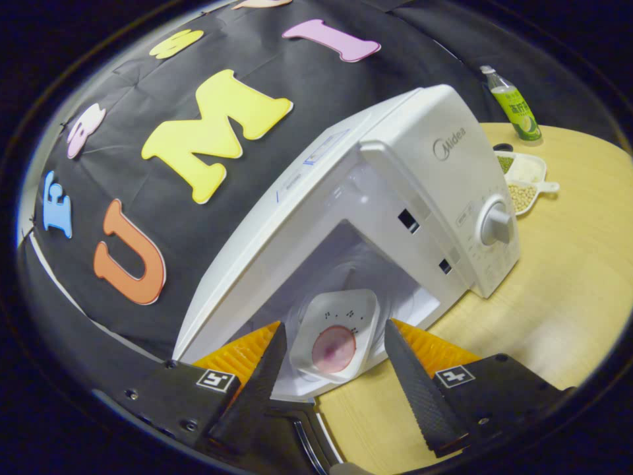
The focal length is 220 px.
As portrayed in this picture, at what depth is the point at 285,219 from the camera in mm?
123

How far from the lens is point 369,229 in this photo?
0.143m

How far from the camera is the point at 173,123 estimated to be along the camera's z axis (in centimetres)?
38.5

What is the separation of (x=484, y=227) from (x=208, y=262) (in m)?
0.597

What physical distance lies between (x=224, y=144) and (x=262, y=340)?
1.698 feet

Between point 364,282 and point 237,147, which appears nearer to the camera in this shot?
point 364,282

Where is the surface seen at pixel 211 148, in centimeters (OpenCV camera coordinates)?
(-27.0, -25.9, 44.2)

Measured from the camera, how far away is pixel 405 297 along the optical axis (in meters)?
0.254

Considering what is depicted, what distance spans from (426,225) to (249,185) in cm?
45.1

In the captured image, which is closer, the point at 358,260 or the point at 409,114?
the point at 409,114

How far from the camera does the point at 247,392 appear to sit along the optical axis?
0.062 m

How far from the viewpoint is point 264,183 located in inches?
19.61

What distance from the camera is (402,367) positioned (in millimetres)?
89

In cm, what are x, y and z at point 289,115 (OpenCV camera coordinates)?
(-7.2, -35.5, 45.3)

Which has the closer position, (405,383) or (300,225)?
(405,383)

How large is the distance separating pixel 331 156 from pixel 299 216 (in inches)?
1.89

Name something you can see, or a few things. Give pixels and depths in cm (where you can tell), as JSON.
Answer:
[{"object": "green bottle", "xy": [515, 105]}, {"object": "round knob", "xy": [495, 224], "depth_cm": 11.9}, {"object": "white square plate", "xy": [357, 310]}]

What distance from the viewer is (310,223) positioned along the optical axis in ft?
0.422
